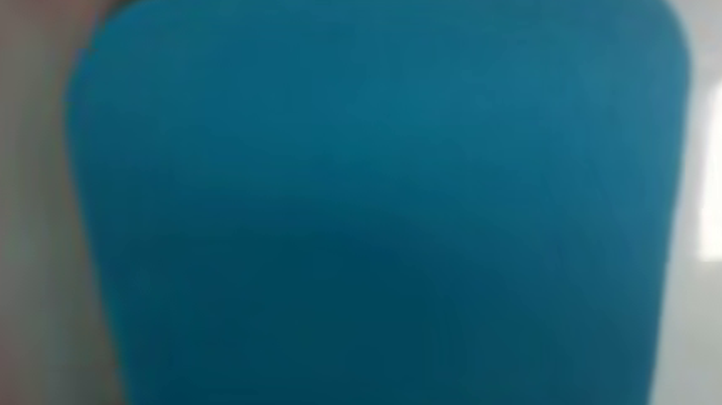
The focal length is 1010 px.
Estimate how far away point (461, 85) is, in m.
0.084
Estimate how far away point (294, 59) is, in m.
0.083
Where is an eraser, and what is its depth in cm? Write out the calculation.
Position in the image: (379, 360)
Edge pixels: (117, 346), (656, 346)
Size in pixels = 656 - 117 = 539 px
True size ~ 5.0 cm
Distance = focal length * true size / size in pixels = 1010 * 5.0 / 539 = 9.4 cm
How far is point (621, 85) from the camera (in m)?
0.084
